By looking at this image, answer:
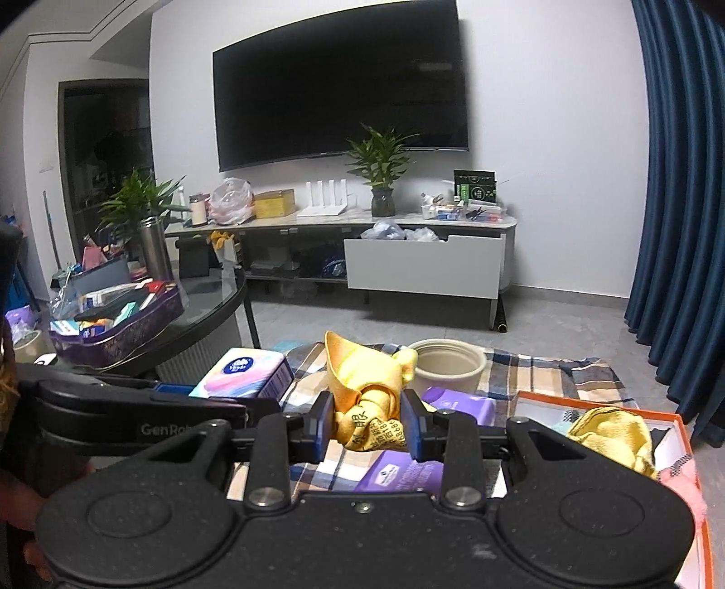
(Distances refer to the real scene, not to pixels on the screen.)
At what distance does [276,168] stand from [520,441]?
1.97 m

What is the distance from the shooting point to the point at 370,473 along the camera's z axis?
0.23m

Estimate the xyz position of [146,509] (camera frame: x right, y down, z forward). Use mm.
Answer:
(-40, 35, 44)

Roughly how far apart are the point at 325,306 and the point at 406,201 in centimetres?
68.0

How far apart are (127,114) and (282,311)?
10.288 feet

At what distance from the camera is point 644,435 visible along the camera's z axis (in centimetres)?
17.4

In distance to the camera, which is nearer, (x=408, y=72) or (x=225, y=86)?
(x=408, y=72)

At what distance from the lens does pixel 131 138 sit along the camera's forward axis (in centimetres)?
259.8

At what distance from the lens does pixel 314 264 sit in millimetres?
1626

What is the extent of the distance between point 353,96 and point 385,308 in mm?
1080

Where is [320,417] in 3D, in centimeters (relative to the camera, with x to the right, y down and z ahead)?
(-1.5, 3.3, 10.8)

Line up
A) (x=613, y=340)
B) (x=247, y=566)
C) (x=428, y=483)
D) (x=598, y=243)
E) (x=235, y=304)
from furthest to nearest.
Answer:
(x=598, y=243)
(x=613, y=340)
(x=235, y=304)
(x=428, y=483)
(x=247, y=566)

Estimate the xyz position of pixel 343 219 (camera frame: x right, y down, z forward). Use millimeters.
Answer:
(-100, -447, 1476)

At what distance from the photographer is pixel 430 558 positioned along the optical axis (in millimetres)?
41

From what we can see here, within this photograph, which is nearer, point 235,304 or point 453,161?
point 235,304

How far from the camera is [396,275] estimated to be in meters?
1.31

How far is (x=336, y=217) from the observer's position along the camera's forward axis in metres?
1.52

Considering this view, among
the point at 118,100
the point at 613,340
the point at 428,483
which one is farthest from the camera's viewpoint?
the point at 118,100

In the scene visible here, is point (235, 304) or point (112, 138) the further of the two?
point (112, 138)

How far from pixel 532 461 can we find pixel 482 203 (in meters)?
1.53

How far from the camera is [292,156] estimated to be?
1.62 m

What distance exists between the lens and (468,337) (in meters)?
1.37

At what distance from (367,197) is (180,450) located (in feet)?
5.64
